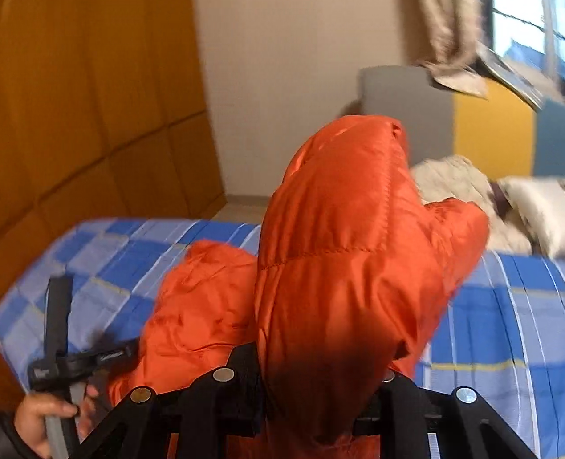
How far into the scene is the point at <268, 176>, counting from the camera, in millimetres? No need to be exact. Spell it out. One thousand seven hundred thirty millimetres.
If I'm looking through this camera, how far away is the cream quilted garment seen at <450, 181>, in millimetres? No need to be exact. Spell it out. Eight hundred ten millimetres.
What's the distance from my viewpoint to the jacket seen at <348, 261>, in millimetres? No need to be exact. Spell it out. Seventy-three millimetres.
does the camera sit more than 3000 millimetres from the point at <195, 195> No.
I want to know how far the point at <481, 92> is from the camera. In millimetres, please. No need to be exact. Spell it out. Seven hundred ninety-one millimetres.
Measure the point at <195, 195> to the cream quilted garment seen at <450, 181>, straight line. In millimetres, please. No need to be exact. Spell it out. One thousand three hundred fifty-four millimetres.
Estimate the distance from the camera to the point at <225, 91>. In millimetres, please. No need to be exact. Spell it out. One thousand four hundred ninety-six millimetres.
The point at <88, 119> — depth, in millimetres? No need to be exact. Spell it out. Eight hundred fifty-eight millimetres.
